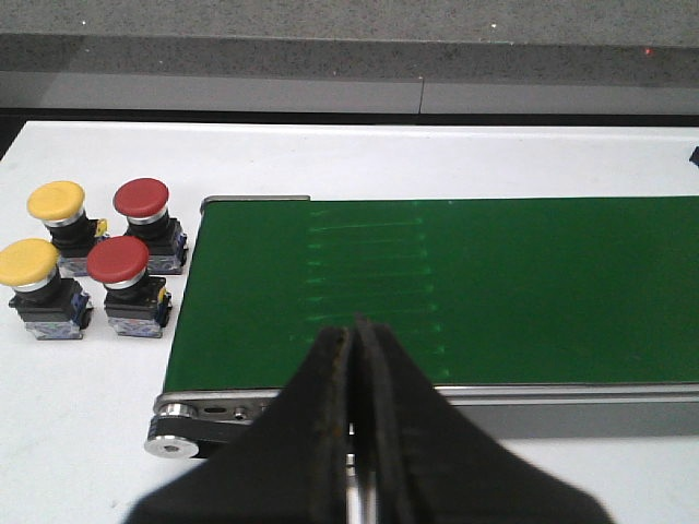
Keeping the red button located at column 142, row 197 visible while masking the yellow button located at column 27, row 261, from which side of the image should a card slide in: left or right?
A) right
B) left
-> B) left
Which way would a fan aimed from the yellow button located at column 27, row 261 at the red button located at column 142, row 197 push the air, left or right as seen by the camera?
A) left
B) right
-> B) right
